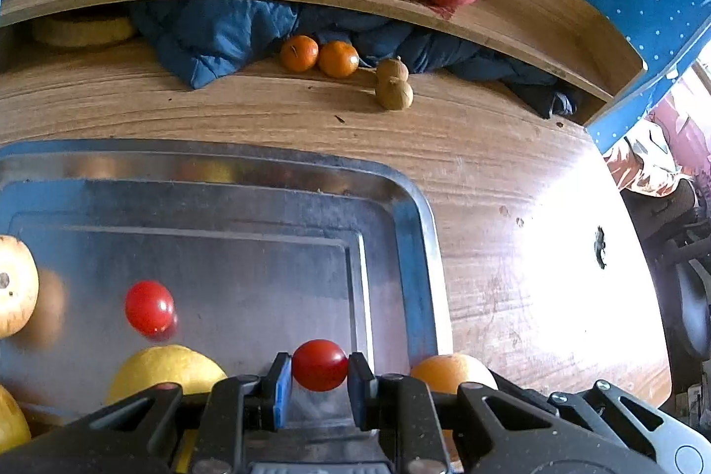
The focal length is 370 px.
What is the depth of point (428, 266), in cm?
20.4
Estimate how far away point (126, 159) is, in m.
0.181
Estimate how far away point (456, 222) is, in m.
0.239
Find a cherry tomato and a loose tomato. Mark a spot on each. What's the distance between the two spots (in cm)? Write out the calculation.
Cherry tomato: at (320, 365), depth ≈ 13.7 cm
Loose tomato: at (150, 306), depth ≈ 15.4 cm
Offset in the image plane ≈ 8.0 cm
Depth offset = 15.4 - 13.7 = 1.7 cm
Total distance = √(offset in the image plane² + depth offset²) = √(8.0² + 1.7²) = 8.2 cm
